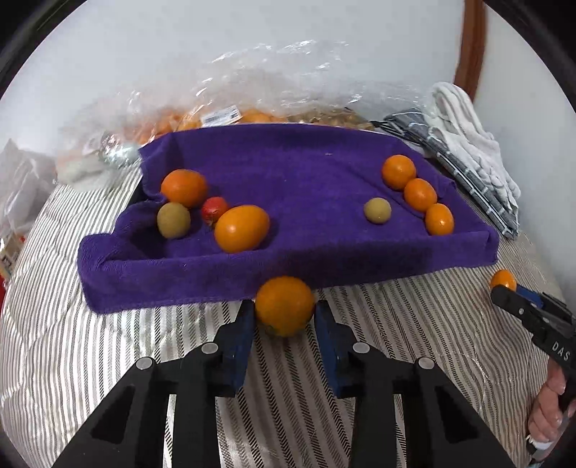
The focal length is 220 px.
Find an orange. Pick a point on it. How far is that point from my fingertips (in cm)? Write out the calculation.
Where the fingertips would meet: pixel (284, 307), depth ≈ 13.1 cm
Orange: pixel (284, 306), depth ≈ 10.6 cm
Forward = object depth - fingertip depth = 10.6 - 13.1 = -2.5 cm
Right of the fingertips ≈ 0.0 cm
Down from the fingertips ≈ -0.7 cm
Distance = √(forward² + right² + down²) = √((-2.5)² + 0.0² + (-0.7)²) = 2.6 cm
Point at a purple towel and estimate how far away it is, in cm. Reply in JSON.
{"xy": [288, 252], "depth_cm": 11.7}
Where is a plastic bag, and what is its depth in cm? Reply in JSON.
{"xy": [274, 90], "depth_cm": 28.9}
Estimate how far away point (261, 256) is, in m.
0.11
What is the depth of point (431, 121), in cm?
31.1
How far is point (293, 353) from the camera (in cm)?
11.8
